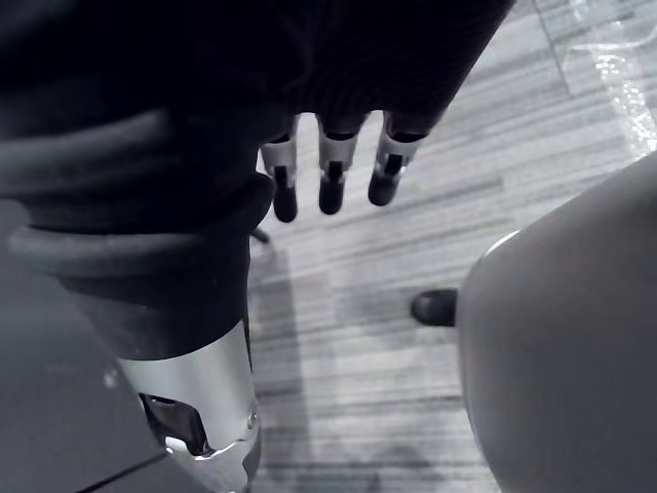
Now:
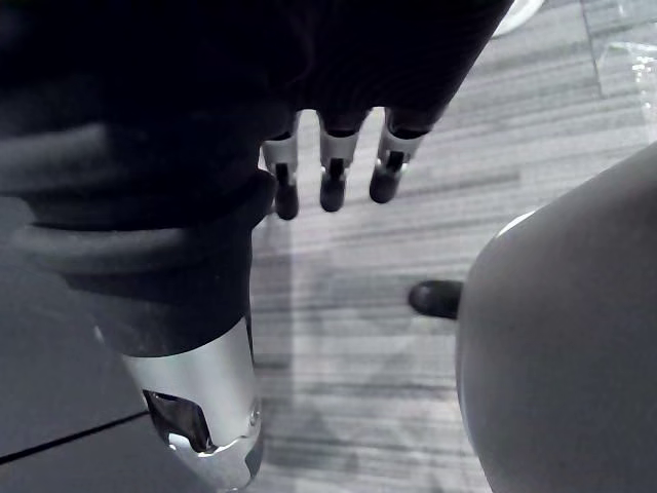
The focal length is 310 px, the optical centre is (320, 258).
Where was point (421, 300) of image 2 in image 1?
[423, 311]
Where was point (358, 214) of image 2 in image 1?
[352, 233]
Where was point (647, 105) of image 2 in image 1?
[616, 99]
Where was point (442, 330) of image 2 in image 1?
[448, 338]
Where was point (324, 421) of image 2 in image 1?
[341, 444]
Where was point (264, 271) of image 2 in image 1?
[267, 298]
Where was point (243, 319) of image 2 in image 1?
on the gripper
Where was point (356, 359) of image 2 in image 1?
[366, 377]
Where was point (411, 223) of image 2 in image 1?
[404, 236]
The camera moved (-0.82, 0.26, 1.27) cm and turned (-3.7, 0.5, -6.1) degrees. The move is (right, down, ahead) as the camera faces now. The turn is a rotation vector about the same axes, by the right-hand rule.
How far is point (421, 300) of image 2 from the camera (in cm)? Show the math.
In image 1: (423, 311)
Lens distortion: small
Corrected for the turn = (423, 311) rotated by (3.7, -0.5, 6.1) degrees = (414, 301)
Shift in x = 414 − 421 = -7 px, too small to triangulate
Depth by eye ≈ 53.7 cm
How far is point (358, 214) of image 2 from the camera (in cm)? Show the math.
In image 1: (352, 233)
Lens distortion: small
Corrected for the turn = (352, 233) rotated by (3.7, -0.5, 6.1) degrees = (353, 216)
Shift in x = 353 − 358 = -5 px, too small to triangulate
Depth by eye ≈ 60.0 cm
